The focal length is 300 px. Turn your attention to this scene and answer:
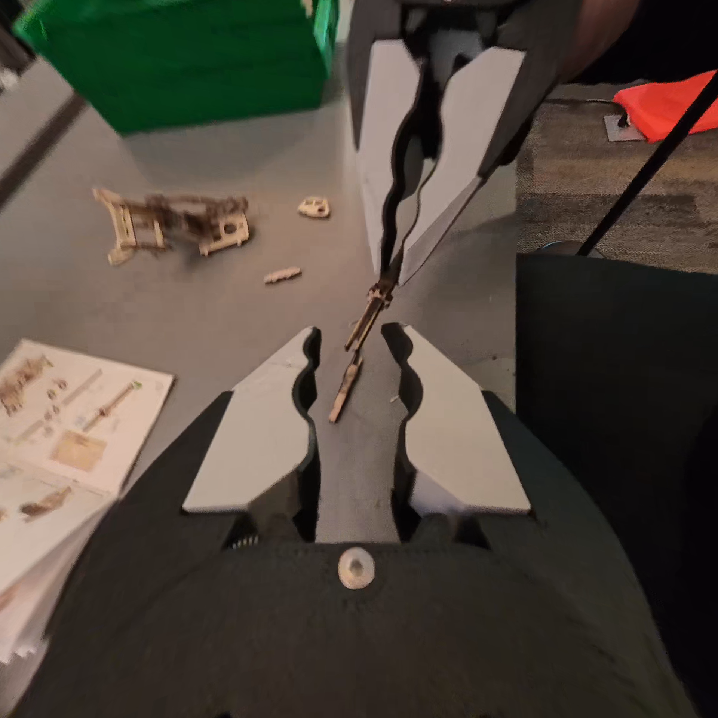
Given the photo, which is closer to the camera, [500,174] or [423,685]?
[423,685]

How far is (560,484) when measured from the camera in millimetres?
66

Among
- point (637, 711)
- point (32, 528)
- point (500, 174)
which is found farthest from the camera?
point (500, 174)

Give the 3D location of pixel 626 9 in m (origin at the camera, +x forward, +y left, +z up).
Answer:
(0.147, -0.130, 0.170)

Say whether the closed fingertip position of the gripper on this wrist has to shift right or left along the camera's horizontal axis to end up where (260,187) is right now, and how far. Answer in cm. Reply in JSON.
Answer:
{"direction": "left", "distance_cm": 10.2}

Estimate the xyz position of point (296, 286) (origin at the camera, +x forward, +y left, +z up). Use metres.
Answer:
(0.257, 0.054, 0.062)

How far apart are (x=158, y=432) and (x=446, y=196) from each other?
246mm

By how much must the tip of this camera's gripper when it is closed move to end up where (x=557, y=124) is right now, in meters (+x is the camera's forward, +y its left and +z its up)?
(1.106, -0.830, 0.964)

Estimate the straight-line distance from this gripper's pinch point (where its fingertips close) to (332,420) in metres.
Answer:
0.081

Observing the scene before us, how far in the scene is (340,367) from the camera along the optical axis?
224 mm

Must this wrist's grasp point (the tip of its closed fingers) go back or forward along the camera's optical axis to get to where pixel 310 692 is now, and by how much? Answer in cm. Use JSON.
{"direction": "back", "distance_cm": 11.4}

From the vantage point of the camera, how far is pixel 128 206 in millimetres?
237

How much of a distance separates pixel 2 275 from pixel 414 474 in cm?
47.0

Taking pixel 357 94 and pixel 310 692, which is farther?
pixel 357 94

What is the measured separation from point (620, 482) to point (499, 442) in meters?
0.156

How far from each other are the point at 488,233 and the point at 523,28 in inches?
5.82

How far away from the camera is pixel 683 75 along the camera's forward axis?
0.610 ft

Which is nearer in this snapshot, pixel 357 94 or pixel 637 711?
pixel 637 711

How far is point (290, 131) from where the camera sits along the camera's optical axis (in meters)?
0.339

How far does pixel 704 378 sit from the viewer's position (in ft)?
0.611

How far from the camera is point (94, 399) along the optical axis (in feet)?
0.788

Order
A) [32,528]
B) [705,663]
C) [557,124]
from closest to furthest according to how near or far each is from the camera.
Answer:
[705,663] → [32,528] → [557,124]

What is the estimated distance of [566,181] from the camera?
1.136 meters

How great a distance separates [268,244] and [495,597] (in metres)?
0.294

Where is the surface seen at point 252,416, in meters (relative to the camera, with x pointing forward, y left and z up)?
(0.084, 0.029, -0.016)

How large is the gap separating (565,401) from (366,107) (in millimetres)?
201

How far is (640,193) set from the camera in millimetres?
1066
